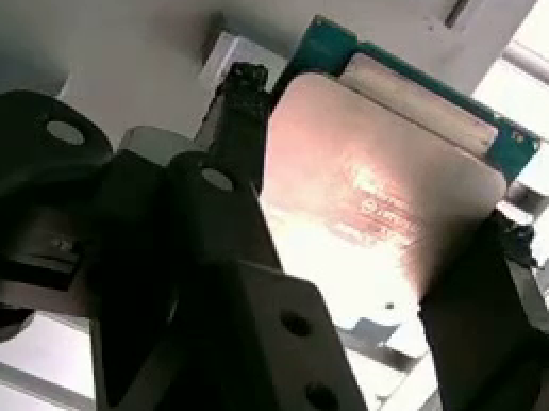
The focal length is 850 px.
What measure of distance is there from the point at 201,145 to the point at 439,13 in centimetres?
12.3

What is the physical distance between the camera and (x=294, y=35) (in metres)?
0.246

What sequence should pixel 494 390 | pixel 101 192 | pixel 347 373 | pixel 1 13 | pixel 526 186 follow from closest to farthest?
pixel 347 373
pixel 101 192
pixel 494 390
pixel 1 13
pixel 526 186

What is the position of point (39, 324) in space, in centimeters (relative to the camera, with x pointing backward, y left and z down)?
(-31.2, 8.6, 4.4)

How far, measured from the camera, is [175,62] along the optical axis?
9.95 inches

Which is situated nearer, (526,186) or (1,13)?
(1,13)

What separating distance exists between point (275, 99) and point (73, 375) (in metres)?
0.219

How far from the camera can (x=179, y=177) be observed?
0.357 ft

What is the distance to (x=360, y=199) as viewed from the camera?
14.4 cm

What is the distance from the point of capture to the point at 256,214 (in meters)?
0.107

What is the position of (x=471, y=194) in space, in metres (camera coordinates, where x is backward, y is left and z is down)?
(-0.143, -0.033, -0.002)

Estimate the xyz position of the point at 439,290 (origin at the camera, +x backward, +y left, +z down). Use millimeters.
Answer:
(-151, -30, 15)

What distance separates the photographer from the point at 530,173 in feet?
0.899

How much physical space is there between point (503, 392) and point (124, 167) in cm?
6.5

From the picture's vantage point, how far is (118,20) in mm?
247

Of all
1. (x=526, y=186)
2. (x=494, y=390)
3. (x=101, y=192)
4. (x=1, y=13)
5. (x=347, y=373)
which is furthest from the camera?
(x=526, y=186)

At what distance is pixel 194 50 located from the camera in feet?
0.822

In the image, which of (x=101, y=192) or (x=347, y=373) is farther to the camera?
(x=101, y=192)

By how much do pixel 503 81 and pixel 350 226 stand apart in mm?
132

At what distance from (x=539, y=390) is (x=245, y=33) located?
0.155 m

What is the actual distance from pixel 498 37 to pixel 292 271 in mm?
128

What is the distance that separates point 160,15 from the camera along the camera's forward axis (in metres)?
0.246
